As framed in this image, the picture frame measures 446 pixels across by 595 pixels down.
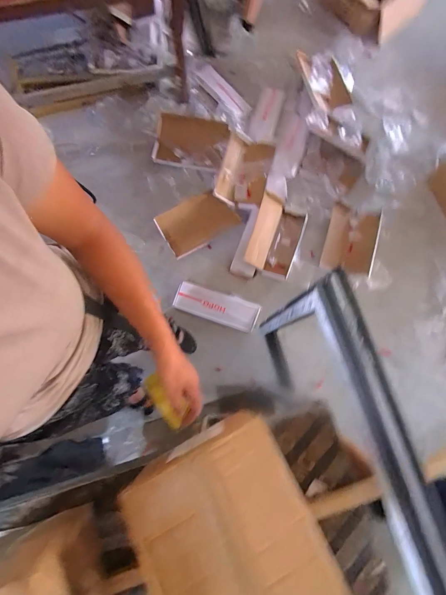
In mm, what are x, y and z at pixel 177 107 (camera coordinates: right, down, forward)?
(-274, -1151, 1703)

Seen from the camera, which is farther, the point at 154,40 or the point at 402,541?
the point at 154,40

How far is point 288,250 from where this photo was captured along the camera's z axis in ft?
4.85

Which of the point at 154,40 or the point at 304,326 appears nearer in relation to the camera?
the point at 304,326

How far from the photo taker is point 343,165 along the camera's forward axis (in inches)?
64.29

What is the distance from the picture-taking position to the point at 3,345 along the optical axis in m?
0.24

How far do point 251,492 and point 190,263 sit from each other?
1226 mm

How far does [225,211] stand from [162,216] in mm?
338

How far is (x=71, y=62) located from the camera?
1.78m

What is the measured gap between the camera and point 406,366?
4.938ft

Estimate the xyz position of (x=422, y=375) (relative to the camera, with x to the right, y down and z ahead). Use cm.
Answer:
(104.6, 40.6, 146.8)

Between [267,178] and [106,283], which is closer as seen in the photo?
[106,283]

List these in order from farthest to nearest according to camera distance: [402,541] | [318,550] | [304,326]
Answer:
[304,326], [402,541], [318,550]

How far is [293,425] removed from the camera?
1.936 ft

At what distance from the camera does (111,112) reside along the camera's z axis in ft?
5.74

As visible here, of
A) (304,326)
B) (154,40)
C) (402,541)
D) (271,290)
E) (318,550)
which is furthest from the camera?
(154,40)

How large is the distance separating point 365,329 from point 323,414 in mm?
196

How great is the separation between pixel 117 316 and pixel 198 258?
40.10 inches

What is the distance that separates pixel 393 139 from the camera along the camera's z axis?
1.79 metres

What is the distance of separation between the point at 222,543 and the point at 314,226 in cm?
160.1

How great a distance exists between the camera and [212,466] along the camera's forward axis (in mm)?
410

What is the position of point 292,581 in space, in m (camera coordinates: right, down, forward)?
(0.091, 0.374, 0.370)

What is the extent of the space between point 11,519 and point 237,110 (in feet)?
6.71
